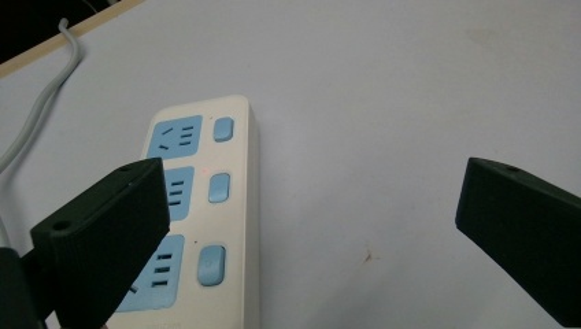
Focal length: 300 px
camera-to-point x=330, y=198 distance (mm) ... 179
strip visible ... YES
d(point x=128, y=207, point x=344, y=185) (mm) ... 130
